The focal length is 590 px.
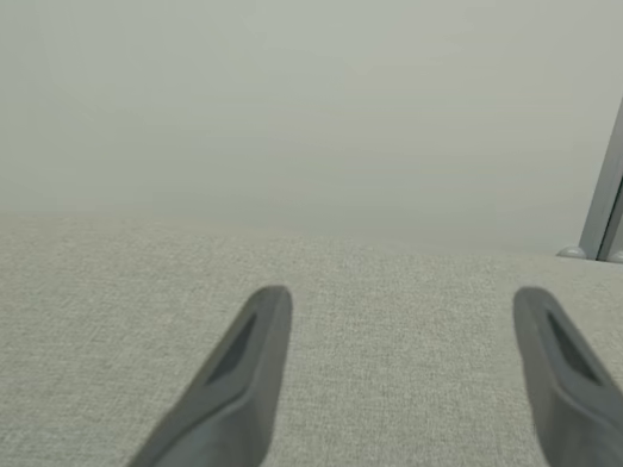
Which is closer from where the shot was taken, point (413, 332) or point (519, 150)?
point (413, 332)

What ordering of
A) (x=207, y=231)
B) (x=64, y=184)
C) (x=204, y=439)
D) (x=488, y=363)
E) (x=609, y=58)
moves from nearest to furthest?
(x=204, y=439), (x=488, y=363), (x=207, y=231), (x=609, y=58), (x=64, y=184)

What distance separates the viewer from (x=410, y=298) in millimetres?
358

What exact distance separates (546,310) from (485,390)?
199mm

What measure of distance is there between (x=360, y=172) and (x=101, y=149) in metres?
0.319

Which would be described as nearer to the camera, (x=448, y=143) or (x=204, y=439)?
(x=204, y=439)

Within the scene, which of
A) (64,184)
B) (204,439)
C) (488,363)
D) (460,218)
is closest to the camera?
(204,439)

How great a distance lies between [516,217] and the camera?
711mm

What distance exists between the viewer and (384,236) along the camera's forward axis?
752mm

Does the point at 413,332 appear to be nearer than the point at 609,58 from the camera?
Yes

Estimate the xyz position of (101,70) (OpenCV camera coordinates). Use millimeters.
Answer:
(-236, -187, 733)

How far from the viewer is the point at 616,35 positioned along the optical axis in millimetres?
600

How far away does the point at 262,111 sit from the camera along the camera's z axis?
71.7 centimetres

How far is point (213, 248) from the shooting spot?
42.0cm

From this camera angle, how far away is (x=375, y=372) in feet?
0.946

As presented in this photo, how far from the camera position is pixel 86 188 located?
2.644ft

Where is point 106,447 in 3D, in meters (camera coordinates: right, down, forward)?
(-0.082, 0.087, 0.250)

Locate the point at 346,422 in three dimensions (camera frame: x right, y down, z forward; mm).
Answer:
(15, 84, 258)

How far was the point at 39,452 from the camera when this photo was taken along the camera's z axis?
0.818ft

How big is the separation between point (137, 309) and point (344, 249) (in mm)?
146

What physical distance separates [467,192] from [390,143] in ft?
0.372

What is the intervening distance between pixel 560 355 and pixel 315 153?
2.152 ft

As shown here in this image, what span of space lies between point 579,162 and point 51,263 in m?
0.561
